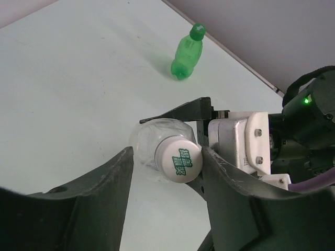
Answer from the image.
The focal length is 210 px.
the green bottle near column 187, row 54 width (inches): 2.3
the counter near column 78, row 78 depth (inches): 19.8
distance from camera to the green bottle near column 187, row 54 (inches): 19.0
